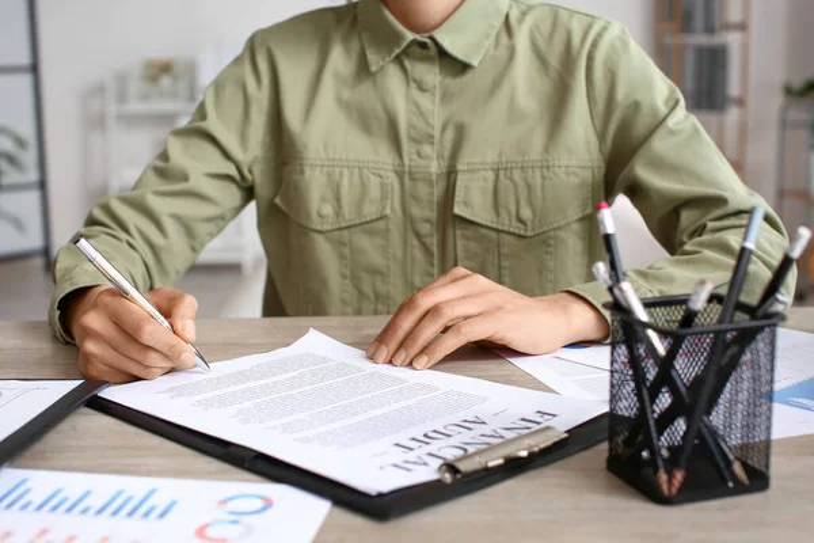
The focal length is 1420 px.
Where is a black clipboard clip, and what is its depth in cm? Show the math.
Position in the image: (501, 454)
Opposite edges: (438, 475), (563, 432)
Size in the image = √((563 - 438)² + (475 - 432)²) = 132 px
Actual size ≈ 8.4 cm
Distance from the camera = focal length · actual size / size in the image = 1420 · 8.4 / 132 = 90.4 cm
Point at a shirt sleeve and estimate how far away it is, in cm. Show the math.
Position in the image: (179, 189)
Opposite edges: (57, 335), (272, 75)
Size in the image = √((272 - 57)² + (335 - 75)²) = 337 px
Actual size ≈ 38.4 cm
Distance from the camera = focal length · actual size / size in the image = 1420 · 38.4 / 337 = 161.8 cm
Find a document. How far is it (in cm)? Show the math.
Position in the image: (349, 412)
Opposite edges: (105, 395), (601, 412)
Size in the image = √((601 - 105)² + (412 - 395)²) = 496 px
Actual size ≈ 35.7 cm
Distance from the camera = focal length · actual size / size in the image = 1420 · 35.7 / 496 = 102.2 cm
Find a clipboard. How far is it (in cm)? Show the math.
Position in the image: (352, 494)
Opposite edges: (87, 405), (600, 441)
Size in the image = √((600 - 87)² + (441 - 405)²) = 514 px
Actual size ≈ 32.7 cm
Distance from the camera = focal length · actual size / size in the image = 1420 · 32.7 / 514 = 90.3 cm
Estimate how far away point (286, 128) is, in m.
1.635
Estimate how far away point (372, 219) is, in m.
1.634
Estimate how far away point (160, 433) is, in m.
0.988
